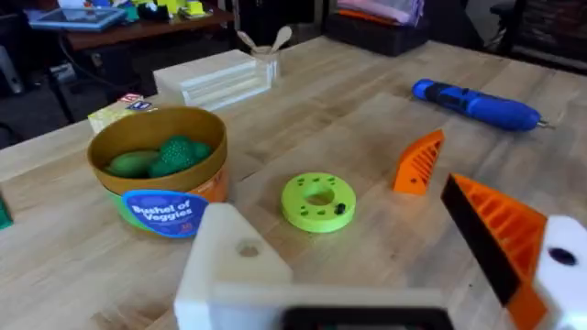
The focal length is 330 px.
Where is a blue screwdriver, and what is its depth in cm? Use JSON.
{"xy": [506, 114], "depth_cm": 53.0}
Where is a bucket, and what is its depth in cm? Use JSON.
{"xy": [143, 129], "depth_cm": 40.2}
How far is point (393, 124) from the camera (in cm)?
56.3
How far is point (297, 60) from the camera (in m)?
0.797
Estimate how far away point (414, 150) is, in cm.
39.1
